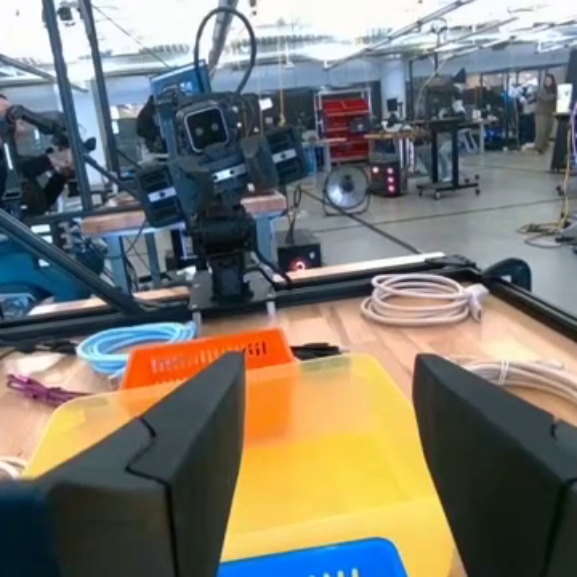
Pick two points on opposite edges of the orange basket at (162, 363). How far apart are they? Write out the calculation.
Actual size ≈ 15.9 cm
Edges: (126, 368), (288, 345)
Size in pixels = √((288 − 126)² + (368 − 345)²) = 164 px
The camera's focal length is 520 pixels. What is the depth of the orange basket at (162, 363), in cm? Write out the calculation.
Distance = focal length × actual size ÷ size in pixels = 520 × 15.9 ÷ 164 = 50.4 cm
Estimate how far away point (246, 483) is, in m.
0.390
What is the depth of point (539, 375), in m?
0.474
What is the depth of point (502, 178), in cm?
571.0
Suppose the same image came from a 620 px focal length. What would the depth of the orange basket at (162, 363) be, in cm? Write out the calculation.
Distance = focal length × actual size ÷ size in pixels = 620 × 15.9 ÷ 164 = 60.1 cm
